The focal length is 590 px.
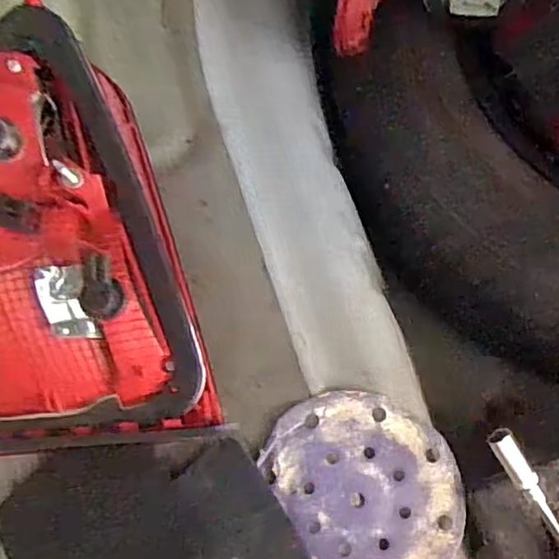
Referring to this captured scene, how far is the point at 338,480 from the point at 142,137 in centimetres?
27.2

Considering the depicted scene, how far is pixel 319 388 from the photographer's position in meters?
0.391

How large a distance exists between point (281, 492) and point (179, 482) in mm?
64

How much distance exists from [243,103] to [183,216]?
10.2cm

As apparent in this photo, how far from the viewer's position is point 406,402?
39.3 cm

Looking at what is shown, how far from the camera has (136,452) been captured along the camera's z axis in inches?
14.76

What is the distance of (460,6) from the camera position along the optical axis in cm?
44.6

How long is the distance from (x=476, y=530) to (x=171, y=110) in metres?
0.361

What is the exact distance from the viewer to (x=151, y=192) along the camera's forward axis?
44.8 centimetres

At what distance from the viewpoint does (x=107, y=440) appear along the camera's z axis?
375 mm

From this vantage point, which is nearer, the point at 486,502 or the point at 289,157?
the point at 486,502

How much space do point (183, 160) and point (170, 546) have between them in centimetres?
25.9

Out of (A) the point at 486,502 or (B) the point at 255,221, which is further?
(B) the point at 255,221

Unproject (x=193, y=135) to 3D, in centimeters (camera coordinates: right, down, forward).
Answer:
(-5.4, -9.4, 46.8)

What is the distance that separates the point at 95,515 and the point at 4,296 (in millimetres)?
134

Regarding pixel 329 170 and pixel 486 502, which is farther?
pixel 329 170

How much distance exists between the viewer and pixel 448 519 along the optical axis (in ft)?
1.163

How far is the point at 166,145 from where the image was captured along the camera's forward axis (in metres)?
0.462

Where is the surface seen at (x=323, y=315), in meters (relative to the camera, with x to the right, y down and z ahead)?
(0.033, 0.027, 0.416)

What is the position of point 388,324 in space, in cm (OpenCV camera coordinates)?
(8.1, 3.4, 43.1)

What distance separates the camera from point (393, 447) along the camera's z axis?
375mm
